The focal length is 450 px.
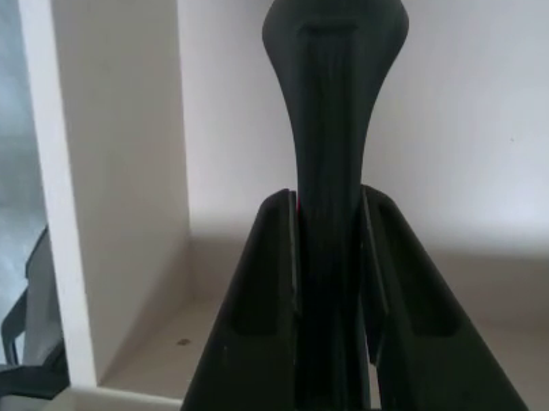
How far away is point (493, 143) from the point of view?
329 mm

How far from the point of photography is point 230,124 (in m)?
0.37

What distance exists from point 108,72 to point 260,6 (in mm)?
127

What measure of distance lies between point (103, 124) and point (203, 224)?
13.5 centimetres

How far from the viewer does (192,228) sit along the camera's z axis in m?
0.39

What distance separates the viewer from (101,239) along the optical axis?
0.940ft

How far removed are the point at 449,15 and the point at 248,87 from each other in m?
0.16

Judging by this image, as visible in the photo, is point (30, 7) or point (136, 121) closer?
point (30, 7)

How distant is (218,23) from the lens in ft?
1.14

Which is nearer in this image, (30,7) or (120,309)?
(30,7)

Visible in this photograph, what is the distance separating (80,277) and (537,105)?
331mm

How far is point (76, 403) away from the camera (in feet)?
0.96

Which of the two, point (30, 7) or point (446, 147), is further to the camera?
point (446, 147)

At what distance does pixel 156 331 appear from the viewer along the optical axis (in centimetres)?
34.9

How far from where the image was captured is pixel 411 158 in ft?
1.14

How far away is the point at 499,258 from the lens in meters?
0.35

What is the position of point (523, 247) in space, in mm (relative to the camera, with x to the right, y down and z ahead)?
(197, 33, 341)

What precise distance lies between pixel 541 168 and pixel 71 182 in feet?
1.06

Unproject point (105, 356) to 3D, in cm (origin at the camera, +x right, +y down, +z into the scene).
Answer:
(-11.1, 10.0, 29.6)

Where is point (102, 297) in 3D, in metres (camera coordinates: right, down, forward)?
(-0.111, 0.060, 0.291)

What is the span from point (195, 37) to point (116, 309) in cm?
21.4
